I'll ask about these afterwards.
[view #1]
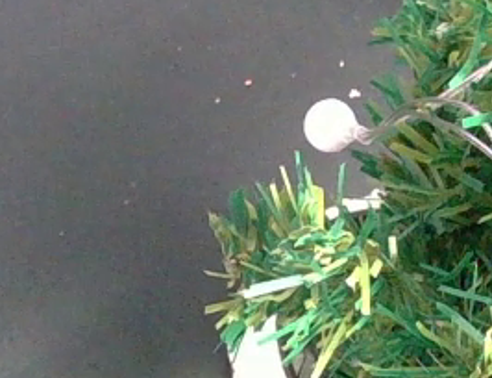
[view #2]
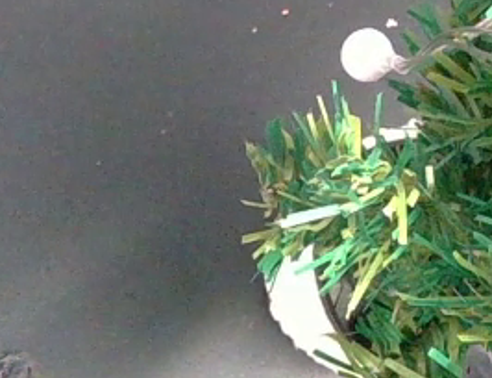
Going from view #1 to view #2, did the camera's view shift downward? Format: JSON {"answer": "yes"}
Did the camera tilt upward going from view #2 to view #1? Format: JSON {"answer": "yes"}
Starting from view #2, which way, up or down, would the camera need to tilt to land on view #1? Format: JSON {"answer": "up"}
